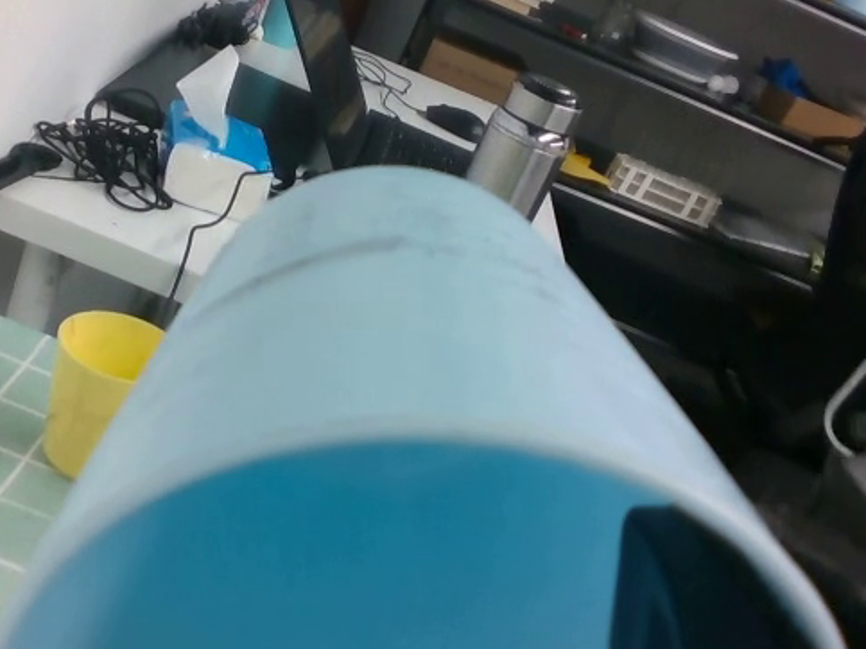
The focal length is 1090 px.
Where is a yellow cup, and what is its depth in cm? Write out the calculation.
Position in the image: (99, 382)
Edge pixels: (43, 443), (121, 315)
Size in pixels = √((121 - 43)² + (443 - 315)²) = 150 px
Actual size ≈ 9.1 cm
Distance = focal length · actual size / size in pixels = 1090 · 9.1 / 150 = 66.1 cm
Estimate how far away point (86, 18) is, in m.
1.112
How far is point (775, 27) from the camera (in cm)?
301.3
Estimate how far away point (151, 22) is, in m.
1.381
